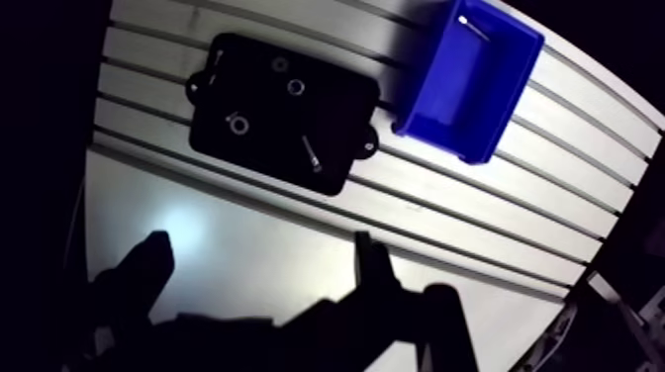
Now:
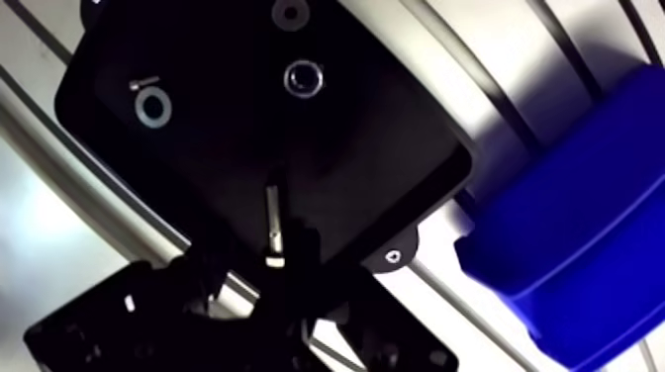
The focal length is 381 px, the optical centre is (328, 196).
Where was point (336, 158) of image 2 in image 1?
[325, 113]
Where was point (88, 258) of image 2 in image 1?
[225, 221]
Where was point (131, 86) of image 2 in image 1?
[226, 119]
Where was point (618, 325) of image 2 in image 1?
[493, 128]
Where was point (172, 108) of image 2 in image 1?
[248, 122]
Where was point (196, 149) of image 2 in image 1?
[265, 135]
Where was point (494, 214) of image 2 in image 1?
[402, 106]
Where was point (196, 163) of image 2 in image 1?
[267, 142]
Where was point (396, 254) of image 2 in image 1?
[369, 145]
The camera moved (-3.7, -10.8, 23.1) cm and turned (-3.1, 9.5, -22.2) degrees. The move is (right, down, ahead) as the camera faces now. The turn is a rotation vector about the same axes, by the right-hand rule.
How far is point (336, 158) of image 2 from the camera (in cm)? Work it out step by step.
Same point in image 1: (325, 113)
Lens distortion: small
Corrected for the turn = (325, 113) rotated by (3.1, -9.5, 22.2) degrees = (299, 84)
Disparity in y = 84 - 158 = -74 px
Pixels from centre = 84 - 196 = -112 px
Depth = (focal length · move down - pixels from centre · move ahead) / disparity = (381 · (-10.8) - (-112) · 23.1) / (-74) = (-4114.8 - (-2587.2)) / (-74) = -1527.6 / (-74) = 20.6 cm
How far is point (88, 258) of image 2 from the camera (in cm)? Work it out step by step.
Same point in image 1: (225, 221)
Lens distortion: too large to triangulate
Depth by eye ≈ 23.8 cm
